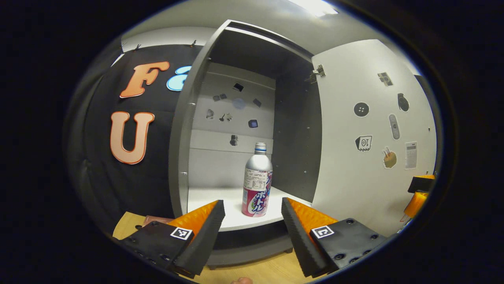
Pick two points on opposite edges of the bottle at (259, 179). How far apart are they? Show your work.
Physical span: about 5.9 cm
Endpoints: (244, 178), (271, 181)
Span in the image = sqrt((271 - 244)^2 + (181 - 178)^2) = 27 px
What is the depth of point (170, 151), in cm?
14.1
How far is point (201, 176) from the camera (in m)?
0.44
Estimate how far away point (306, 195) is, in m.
0.36
